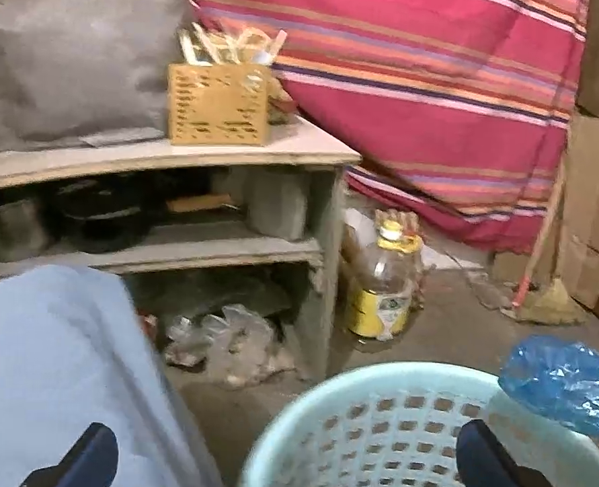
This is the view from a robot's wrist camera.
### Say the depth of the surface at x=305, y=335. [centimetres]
Depth: 89.6 centimetres.

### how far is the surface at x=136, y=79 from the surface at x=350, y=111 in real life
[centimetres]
Roughly 54.5 centimetres.

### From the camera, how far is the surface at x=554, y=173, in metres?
Approximately 1.277 metres.

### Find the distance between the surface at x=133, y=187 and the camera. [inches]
Somewhere near 28.2 inches.

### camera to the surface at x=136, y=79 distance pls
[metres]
The depth is 0.603 metres.

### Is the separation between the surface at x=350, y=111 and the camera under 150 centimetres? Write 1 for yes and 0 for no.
1

